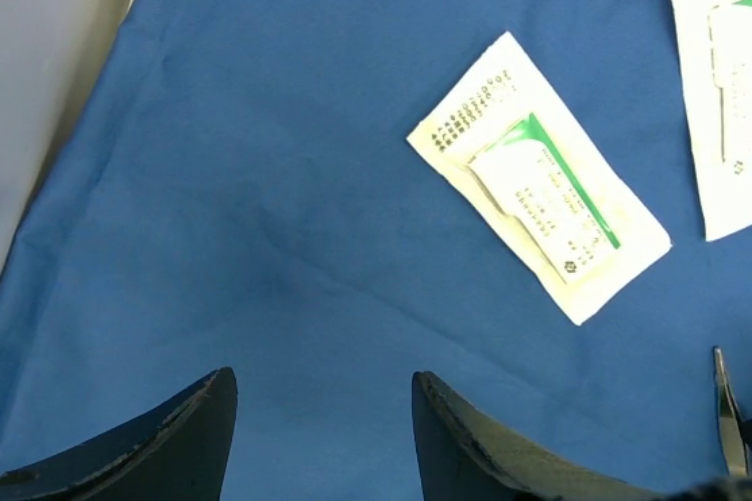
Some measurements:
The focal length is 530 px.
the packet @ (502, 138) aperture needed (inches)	2.3
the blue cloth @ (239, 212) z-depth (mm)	236
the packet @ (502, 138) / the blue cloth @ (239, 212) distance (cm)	12.2
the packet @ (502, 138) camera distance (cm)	23.5
